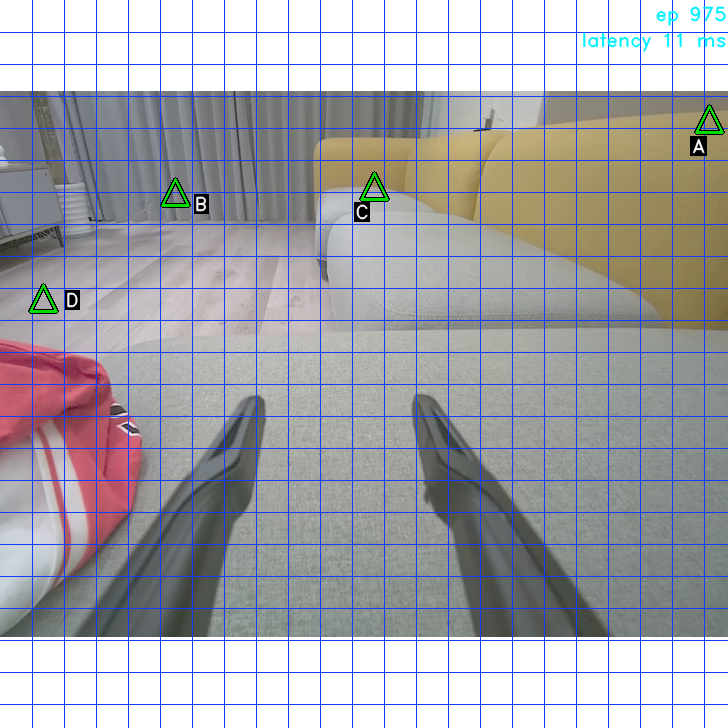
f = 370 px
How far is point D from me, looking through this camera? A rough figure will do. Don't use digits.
One hundred fifty-four centimetres
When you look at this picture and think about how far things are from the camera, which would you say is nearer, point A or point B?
Point A
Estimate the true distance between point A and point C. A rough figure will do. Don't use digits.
Two hundred twenty-two centimetres
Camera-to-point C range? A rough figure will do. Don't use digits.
Two hundred sixty-nine centimetres
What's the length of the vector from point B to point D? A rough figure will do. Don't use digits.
Two hundred seventeen centimetres
